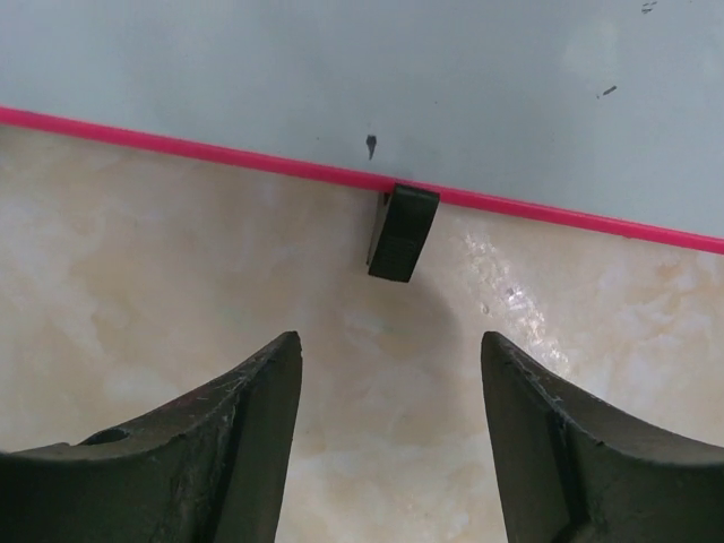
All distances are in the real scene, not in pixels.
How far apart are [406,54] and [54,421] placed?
171 mm

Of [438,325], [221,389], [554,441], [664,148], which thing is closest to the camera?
[554,441]

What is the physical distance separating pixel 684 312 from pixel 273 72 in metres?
0.162

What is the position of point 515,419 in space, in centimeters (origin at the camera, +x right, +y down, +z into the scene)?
(3.3, 3.1, 10.1)

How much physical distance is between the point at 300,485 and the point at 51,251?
0.120 m

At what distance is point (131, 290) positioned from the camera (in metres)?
0.178

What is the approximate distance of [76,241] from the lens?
0.585 ft

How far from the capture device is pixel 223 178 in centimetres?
17.5

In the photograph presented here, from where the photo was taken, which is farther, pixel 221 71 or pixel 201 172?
pixel 201 172

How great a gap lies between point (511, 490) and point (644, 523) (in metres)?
0.056

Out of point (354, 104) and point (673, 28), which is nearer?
point (673, 28)

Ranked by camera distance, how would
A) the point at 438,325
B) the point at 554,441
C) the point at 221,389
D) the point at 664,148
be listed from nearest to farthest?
the point at 554,441 → the point at 221,389 → the point at 664,148 → the point at 438,325

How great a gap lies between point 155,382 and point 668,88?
18.1 cm

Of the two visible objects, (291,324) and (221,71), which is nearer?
(221,71)

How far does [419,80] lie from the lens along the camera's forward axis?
121 millimetres

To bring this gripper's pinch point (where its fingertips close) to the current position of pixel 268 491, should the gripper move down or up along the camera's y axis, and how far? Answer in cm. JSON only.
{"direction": "down", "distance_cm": 2.7}

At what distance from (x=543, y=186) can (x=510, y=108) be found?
2.6cm

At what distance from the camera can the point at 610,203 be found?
0.445ft

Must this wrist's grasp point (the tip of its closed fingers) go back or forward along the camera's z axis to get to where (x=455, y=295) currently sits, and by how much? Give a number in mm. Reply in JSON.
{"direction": "forward", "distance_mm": 25}

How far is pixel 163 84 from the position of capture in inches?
5.31

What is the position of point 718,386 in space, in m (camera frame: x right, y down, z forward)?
(0.134, 0.043, 0.171)

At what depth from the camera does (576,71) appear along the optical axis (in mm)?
112

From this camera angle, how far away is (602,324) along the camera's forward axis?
0.172m

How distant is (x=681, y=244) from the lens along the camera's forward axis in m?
0.143

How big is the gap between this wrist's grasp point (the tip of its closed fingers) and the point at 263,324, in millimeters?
52

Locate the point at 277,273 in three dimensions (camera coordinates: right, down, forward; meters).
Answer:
(-0.029, 0.001, 0.176)

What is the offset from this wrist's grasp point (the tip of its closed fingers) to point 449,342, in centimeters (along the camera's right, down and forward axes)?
(2.2, 0.4, 2.6)
